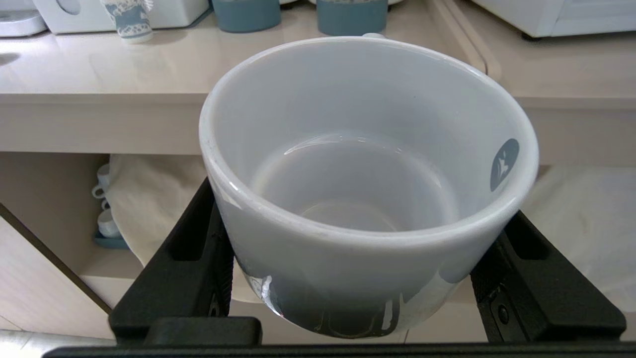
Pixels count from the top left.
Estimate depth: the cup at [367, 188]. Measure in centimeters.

Approximately 13.8 cm

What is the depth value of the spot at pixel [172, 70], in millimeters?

Approximately 456 mm

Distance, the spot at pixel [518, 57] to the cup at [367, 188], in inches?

Approximately 16.1 in

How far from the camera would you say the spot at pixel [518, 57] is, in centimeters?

Approximately 42.5 cm

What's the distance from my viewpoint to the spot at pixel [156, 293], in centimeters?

Approximately 6.9 cm

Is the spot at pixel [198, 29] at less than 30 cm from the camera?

No

